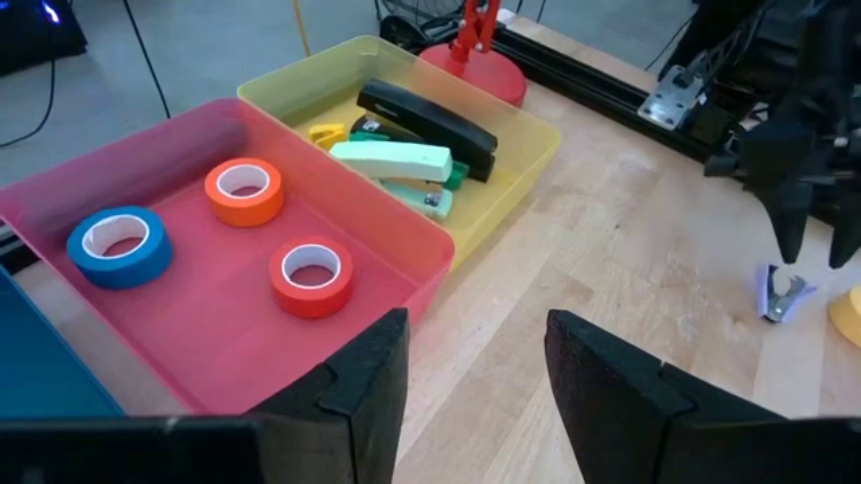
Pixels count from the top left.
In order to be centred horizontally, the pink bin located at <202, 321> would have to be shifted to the right.
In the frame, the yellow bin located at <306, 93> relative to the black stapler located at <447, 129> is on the left.
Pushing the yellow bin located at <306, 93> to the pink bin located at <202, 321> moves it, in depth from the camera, closer
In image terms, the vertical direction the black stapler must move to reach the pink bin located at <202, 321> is down.
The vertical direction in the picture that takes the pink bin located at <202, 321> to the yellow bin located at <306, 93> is up.
